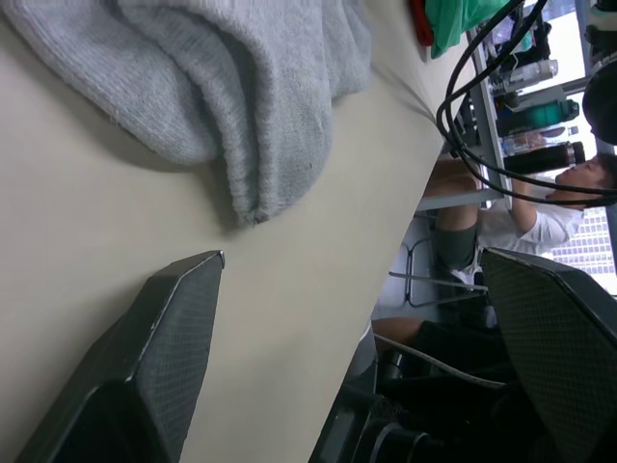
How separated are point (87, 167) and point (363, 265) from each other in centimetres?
12.1

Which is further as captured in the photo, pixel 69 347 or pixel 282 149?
pixel 282 149

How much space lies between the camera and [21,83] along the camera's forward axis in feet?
0.231

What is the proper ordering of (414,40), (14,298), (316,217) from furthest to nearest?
(414,40), (316,217), (14,298)

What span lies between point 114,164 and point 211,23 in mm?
37

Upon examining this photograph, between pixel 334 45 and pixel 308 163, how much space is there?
68mm

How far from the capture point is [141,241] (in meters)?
0.087

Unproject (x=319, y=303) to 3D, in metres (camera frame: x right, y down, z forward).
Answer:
(0.006, 0.027, 0.138)

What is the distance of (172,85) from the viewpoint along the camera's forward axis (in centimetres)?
8.7

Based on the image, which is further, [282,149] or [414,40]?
[414,40]

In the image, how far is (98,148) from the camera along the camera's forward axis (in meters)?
0.080

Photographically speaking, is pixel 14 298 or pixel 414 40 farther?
pixel 414 40

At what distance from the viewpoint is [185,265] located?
8.3 cm

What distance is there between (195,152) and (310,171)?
3.9cm

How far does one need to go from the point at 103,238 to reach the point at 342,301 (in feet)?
0.314

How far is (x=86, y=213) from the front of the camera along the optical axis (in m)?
0.078

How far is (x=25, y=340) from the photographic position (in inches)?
2.67

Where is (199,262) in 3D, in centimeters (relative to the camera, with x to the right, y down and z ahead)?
(-2.3, 0.8, 8.5)

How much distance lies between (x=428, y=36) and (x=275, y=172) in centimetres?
30.6

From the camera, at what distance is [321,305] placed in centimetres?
13.9

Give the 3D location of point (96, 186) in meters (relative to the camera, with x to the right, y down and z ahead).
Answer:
(-0.044, -0.009, 0.080)

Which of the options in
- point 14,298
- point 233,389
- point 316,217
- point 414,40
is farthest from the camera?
point 414,40

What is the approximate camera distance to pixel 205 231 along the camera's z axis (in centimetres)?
10.1
